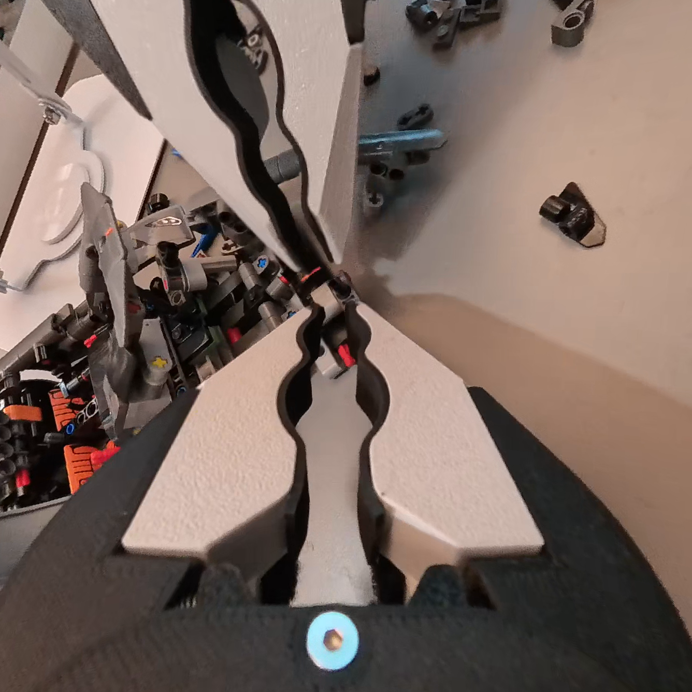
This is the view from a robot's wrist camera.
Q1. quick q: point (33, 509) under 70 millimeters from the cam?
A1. no

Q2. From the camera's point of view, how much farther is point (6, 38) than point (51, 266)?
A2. 2403 millimeters

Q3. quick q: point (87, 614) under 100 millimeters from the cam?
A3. yes

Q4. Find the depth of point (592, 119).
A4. 149 millimeters

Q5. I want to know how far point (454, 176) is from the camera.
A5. 169 millimeters

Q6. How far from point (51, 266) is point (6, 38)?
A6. 3691 millimeters

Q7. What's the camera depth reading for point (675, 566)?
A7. 112 millimeters

